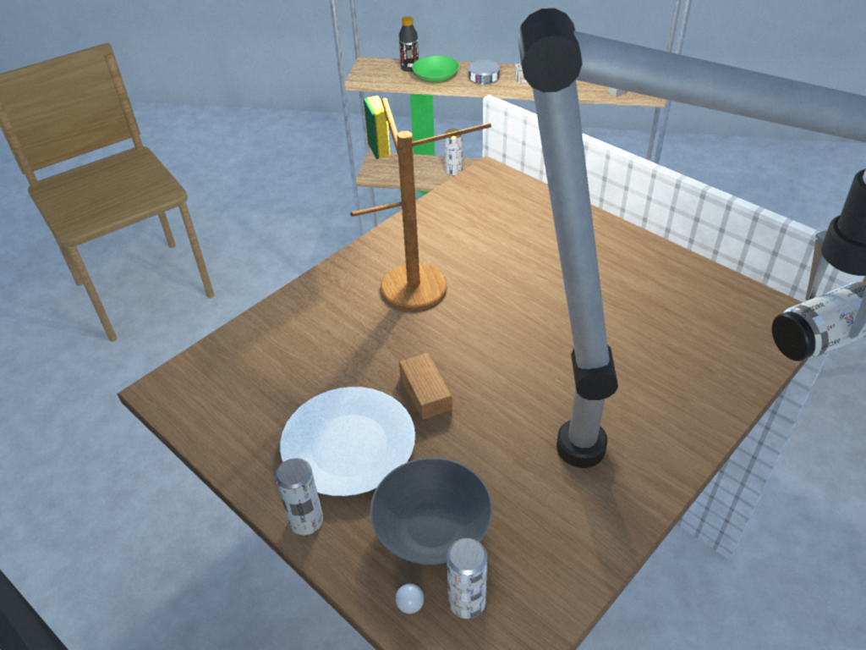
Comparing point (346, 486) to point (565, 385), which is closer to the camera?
point (346, 486)

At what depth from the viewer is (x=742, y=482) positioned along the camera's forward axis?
75.95 inches

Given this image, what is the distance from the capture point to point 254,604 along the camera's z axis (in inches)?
81.93

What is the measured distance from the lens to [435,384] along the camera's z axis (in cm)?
135.6

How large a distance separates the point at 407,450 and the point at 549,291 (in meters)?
0.49

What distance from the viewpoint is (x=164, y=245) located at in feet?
10.48

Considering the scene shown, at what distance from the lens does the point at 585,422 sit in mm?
1211

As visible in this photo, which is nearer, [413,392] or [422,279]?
[413,392]

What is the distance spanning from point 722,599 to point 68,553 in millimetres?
1802

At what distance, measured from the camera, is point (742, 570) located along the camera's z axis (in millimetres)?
2109

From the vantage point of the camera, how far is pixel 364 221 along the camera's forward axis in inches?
128.77

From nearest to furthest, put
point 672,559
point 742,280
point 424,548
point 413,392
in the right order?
1. point 424,548
2. point 413,392
3. point 742,280
4. point 672,559

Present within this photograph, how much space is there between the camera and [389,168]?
7.885 feet

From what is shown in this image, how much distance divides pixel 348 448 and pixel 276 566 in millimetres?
1010

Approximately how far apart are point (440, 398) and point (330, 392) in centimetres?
19.7

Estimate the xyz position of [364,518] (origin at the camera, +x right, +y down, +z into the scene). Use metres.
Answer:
(-0.107, 0.301, 1.216)

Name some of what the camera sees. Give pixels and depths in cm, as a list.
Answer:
- can [467, 577]: 100.9 cm
- plate [349, 438]: 132.2 cm

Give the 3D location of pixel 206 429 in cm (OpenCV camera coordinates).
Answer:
(-39.1, 18.1, 135.1)
